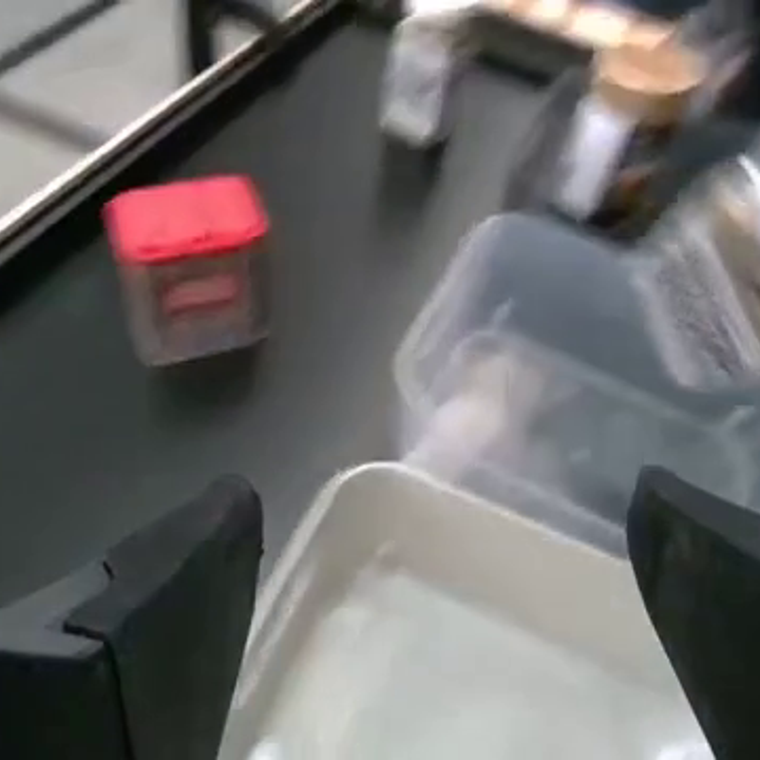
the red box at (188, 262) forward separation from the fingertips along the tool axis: 0.22 metres
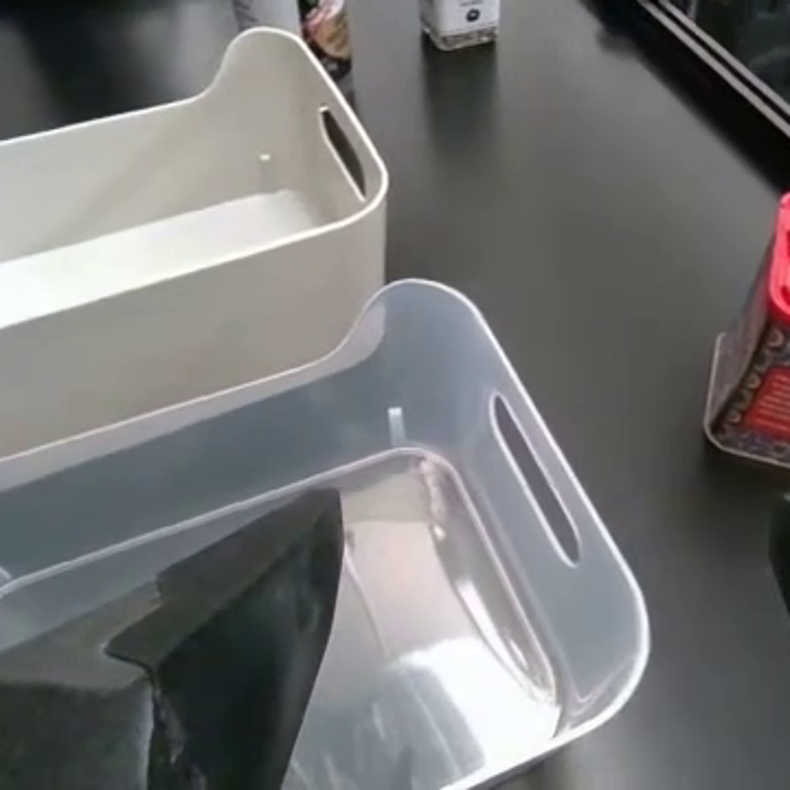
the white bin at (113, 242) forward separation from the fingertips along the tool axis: 0.24 metres
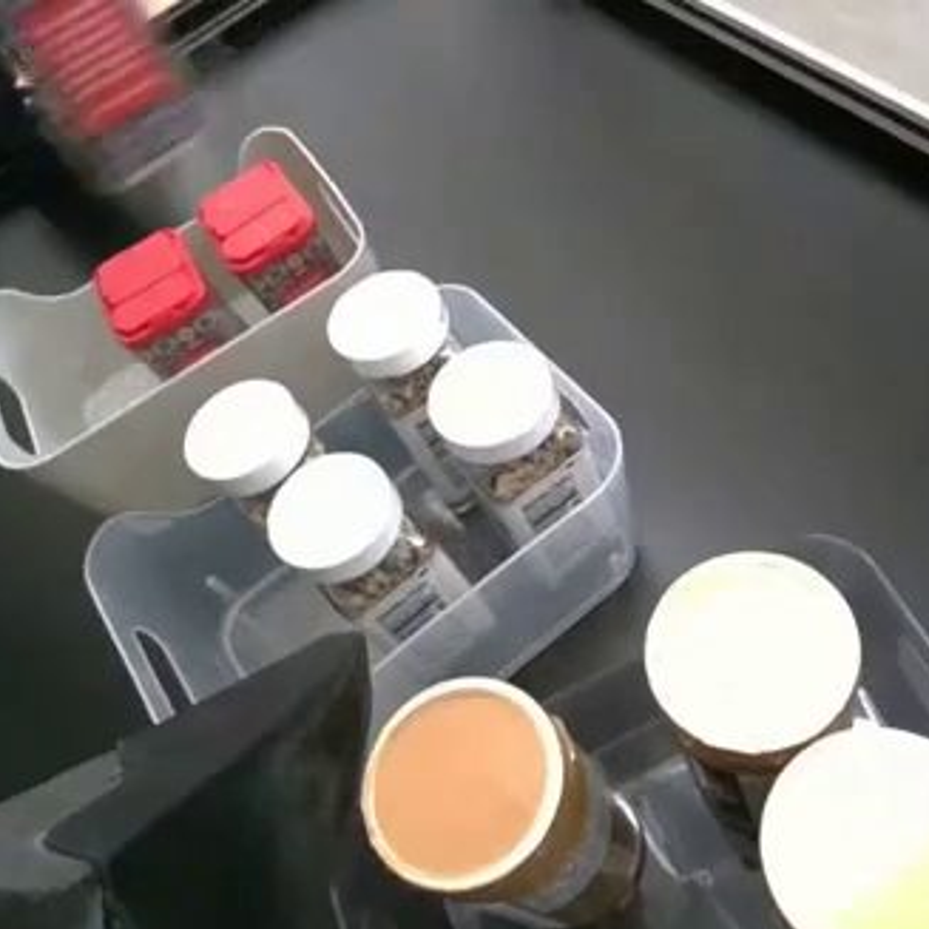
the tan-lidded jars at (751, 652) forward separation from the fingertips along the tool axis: 0.12 metres
